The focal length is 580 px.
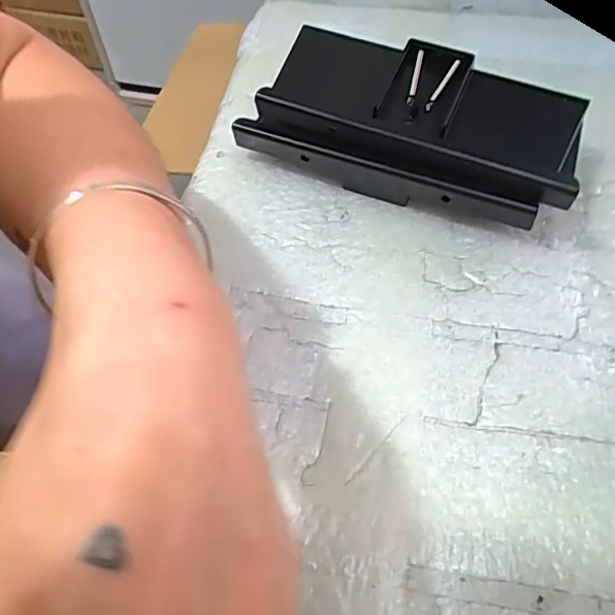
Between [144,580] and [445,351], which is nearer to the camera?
[144,580]

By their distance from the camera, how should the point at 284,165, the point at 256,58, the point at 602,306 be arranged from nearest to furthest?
the point at 602,306 → the point at 284,165 → the point at 256,58

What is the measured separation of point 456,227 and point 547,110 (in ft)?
0.241

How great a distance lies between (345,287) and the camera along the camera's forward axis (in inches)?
11.50

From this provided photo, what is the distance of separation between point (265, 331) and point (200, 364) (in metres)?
0.136

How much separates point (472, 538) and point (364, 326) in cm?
10.4

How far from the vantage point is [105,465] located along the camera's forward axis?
0.121 meters

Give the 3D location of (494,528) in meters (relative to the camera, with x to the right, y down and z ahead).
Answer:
(0.073, 0.086, 0.226)

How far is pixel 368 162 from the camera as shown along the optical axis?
0.300 metres

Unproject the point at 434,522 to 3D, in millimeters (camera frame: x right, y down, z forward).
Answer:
(50, 85, 228)

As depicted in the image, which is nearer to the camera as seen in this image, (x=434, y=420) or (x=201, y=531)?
(x=201, y=531)

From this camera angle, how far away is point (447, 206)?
0.304m

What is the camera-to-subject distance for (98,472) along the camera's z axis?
0.121 m

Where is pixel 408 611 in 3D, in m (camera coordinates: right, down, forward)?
(0.037, 0.111, 0.212)

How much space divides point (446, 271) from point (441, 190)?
0.136 ft

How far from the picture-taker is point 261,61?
40.6 cm

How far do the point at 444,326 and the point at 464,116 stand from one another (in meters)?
0.115

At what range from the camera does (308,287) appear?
0.957 ft

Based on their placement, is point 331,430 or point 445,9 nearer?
point 331,430

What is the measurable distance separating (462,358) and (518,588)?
0.097 metres

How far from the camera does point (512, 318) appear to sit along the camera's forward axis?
0.276 m

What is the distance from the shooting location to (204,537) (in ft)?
0.415

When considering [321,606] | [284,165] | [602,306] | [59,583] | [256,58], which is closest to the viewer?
[59,583]
